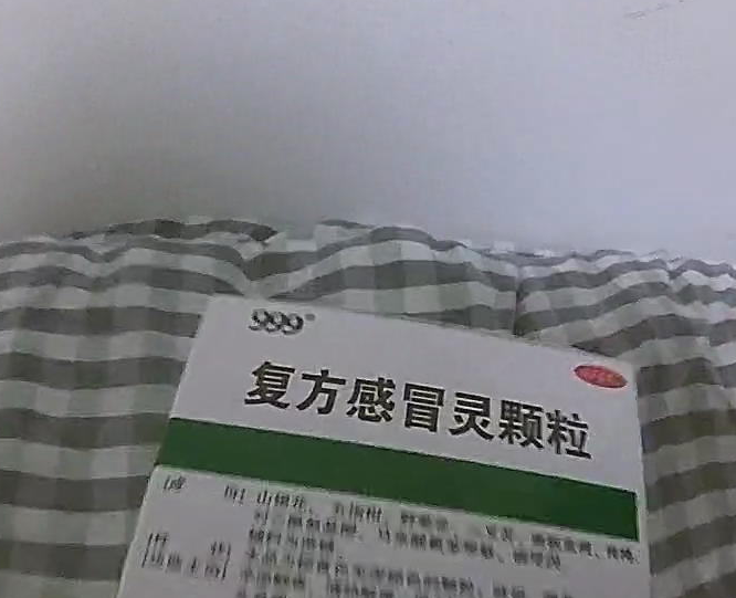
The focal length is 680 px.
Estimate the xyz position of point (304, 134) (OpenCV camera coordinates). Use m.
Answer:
(-0.024, -0.065, 0.259)

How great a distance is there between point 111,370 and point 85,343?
0.013 meters

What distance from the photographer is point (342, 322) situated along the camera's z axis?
109 mm

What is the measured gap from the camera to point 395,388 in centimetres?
10.1

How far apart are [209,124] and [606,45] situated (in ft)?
0.510

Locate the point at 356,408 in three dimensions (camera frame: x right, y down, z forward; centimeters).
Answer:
(-0.2, 1.6, 9.8)

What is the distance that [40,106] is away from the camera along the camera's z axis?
239 millimetres

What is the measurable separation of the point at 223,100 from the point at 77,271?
8.8 centimetres

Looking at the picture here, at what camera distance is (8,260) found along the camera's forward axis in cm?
20.5

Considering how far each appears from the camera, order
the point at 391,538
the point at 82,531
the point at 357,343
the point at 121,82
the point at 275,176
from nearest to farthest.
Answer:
the point at 391,538, the point at 357,343, the point at 82,531, the point at 121,82, the point at 275,176

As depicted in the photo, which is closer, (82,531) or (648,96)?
(82,531)

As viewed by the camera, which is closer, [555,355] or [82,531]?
[555,355]

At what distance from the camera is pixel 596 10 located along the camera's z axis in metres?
0.241

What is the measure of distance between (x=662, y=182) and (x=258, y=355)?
0.782 feet

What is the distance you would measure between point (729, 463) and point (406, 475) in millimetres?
160

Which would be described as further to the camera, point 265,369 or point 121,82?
point 121,82

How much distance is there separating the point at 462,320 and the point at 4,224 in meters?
0.192

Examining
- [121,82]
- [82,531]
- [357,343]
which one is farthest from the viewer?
[121,82]

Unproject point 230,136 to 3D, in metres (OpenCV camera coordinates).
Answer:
(-0.052, -0.065, 0.256)

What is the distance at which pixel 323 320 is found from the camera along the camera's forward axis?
109 mm

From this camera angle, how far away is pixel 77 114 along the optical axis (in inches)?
9.57

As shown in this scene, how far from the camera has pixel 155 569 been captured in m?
0.078

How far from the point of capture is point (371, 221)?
0.280 m
